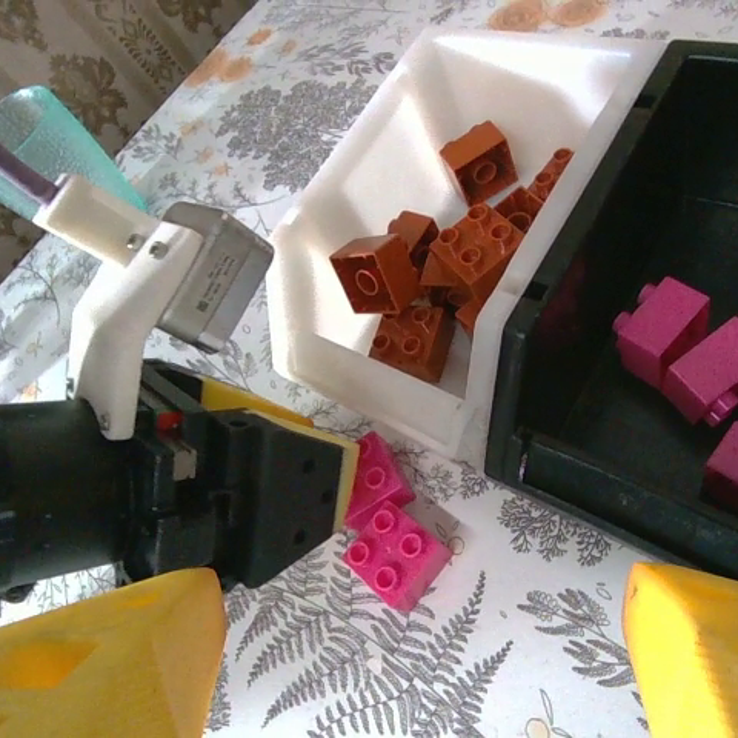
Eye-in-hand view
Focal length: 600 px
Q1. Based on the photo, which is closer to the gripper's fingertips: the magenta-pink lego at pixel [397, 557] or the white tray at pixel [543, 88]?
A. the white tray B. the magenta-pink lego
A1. B

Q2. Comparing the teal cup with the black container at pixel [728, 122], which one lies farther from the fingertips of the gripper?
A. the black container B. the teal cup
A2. B

